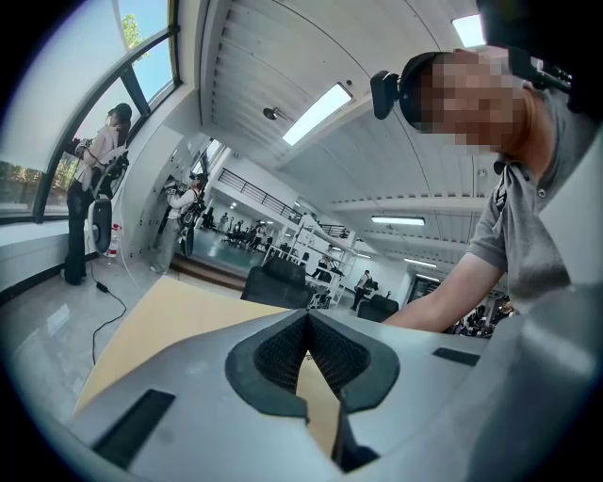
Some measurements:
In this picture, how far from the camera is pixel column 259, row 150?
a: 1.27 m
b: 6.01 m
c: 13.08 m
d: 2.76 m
d
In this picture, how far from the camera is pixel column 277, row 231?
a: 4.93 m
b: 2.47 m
a
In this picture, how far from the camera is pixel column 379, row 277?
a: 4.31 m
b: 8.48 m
a
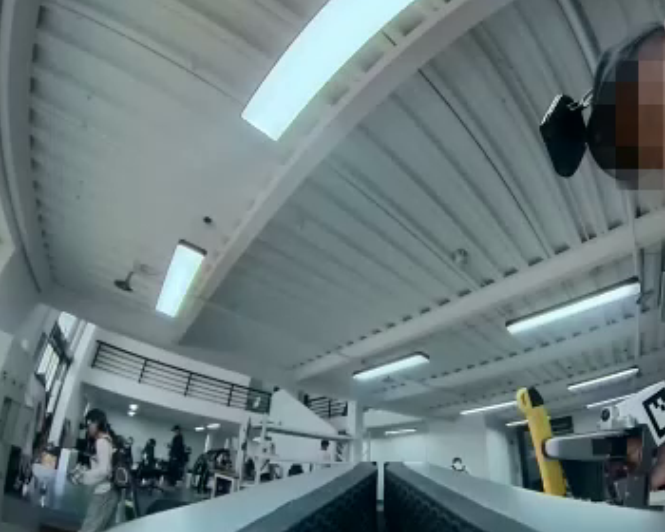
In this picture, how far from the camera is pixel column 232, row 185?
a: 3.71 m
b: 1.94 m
b
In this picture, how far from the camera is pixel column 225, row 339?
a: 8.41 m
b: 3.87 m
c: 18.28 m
b
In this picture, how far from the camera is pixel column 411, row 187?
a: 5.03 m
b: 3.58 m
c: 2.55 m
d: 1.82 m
d
